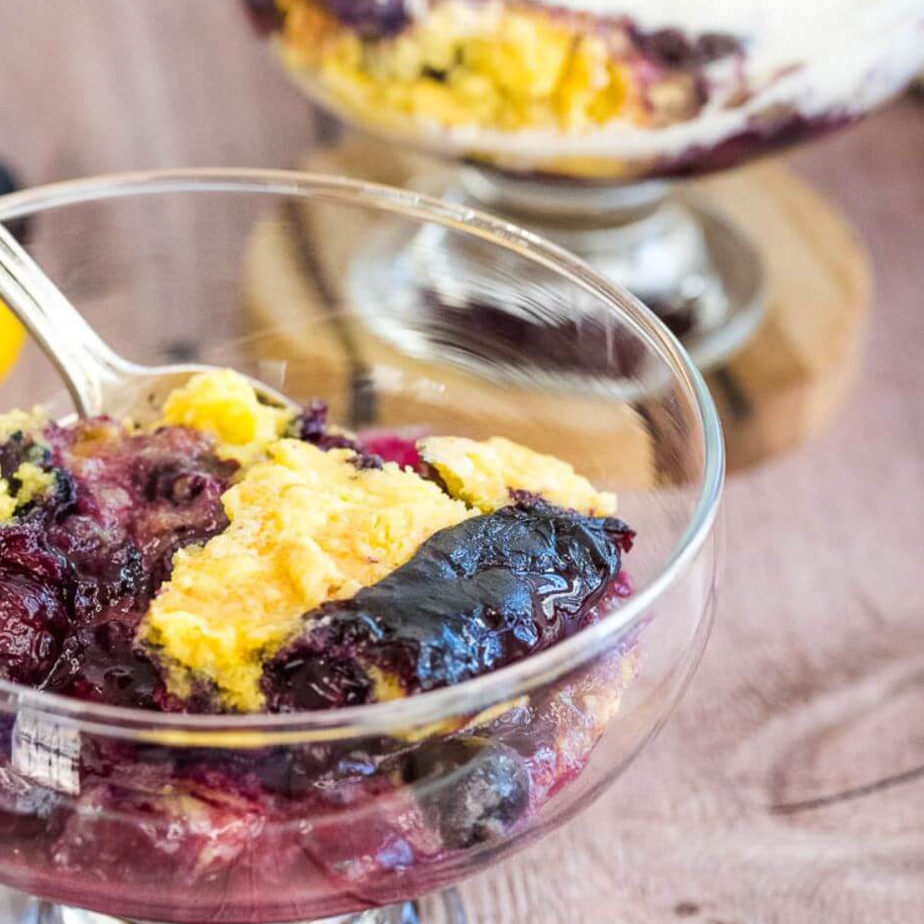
At what distance from the camera does the blueberry cobbler at 230,637 appear? In mm, please. 293 mm
The yellow cake topping at 286,561 is how far from the camera? In mm, please. 303 mm
